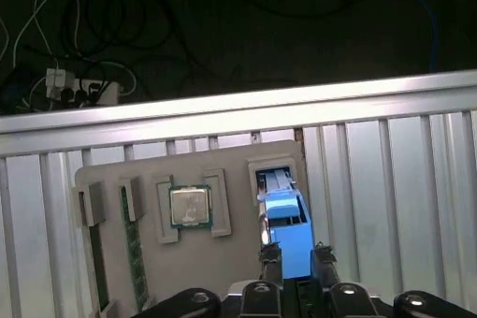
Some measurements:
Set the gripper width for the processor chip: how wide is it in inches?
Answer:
1.3
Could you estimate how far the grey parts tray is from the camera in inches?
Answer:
13.1
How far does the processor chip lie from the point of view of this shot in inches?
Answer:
12.6
